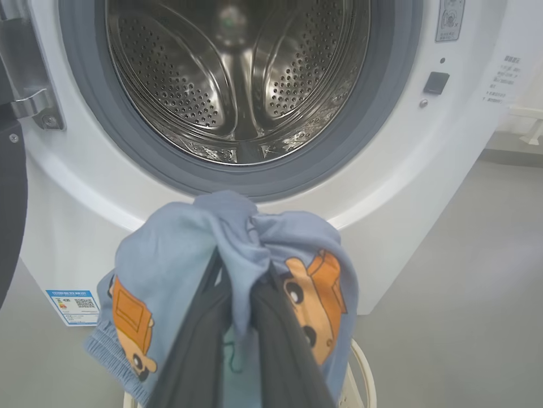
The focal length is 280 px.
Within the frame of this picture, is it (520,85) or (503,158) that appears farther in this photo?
(503,158)

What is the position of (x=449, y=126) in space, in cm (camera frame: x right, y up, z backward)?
(19.9, 8.7, -32.6)

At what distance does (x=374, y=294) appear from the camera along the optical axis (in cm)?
54.7

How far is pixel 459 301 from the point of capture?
668 mm

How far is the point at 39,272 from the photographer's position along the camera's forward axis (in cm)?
36.2

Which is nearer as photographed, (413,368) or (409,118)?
(409,118)

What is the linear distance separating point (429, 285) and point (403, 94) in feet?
1.792

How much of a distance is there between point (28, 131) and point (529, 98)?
1665 mm

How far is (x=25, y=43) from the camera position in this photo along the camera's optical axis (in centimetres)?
19.7

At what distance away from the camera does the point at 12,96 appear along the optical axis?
20.3cm

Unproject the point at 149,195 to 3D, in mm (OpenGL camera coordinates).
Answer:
(-148, 10, -328)

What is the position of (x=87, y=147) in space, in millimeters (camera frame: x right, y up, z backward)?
(-194, 59, -276)

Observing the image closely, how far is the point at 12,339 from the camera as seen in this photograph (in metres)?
0.444

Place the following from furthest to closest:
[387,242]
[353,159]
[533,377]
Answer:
1. [533,377]
2. [387,242]
3. [353,159]

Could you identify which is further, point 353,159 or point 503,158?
point 503,158

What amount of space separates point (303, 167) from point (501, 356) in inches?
23.09

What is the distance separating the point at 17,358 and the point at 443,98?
726 millimetres

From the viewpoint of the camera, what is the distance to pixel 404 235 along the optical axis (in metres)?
0.437

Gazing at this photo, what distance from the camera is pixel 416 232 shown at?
43.6cm

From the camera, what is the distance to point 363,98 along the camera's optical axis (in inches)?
12.51

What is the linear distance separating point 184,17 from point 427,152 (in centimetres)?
44.4

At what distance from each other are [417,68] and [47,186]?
0.408 m

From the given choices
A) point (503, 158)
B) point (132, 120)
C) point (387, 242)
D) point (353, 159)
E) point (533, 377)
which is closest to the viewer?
point (132, 120)
